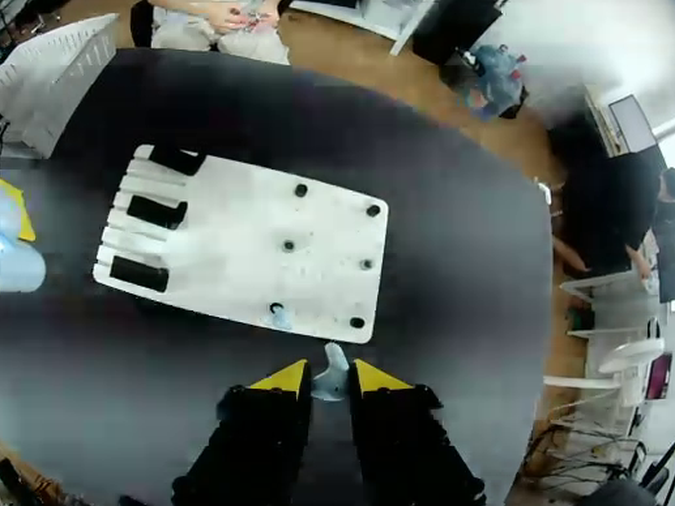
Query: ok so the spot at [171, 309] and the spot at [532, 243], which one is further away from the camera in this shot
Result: spot at [532, 243]
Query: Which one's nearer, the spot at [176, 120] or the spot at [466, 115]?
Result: spot at [176, 120]
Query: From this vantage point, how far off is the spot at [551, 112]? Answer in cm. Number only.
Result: 178.9
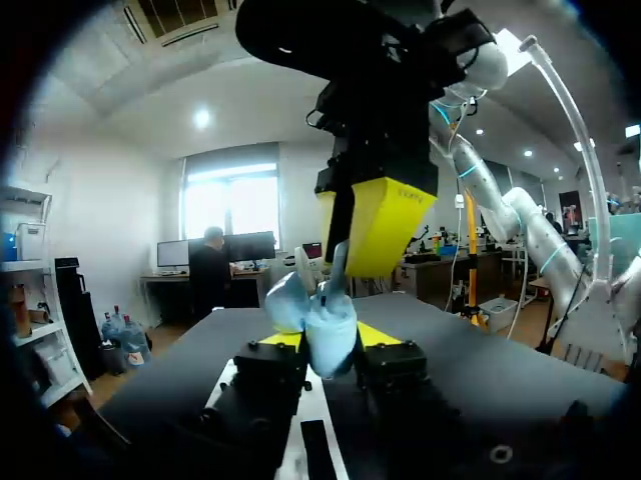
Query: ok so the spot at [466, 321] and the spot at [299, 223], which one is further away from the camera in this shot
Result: spot at [299, 223]
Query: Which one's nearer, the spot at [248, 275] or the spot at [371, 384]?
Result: spot at [371, 384]
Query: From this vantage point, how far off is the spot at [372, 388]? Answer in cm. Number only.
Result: 6.7
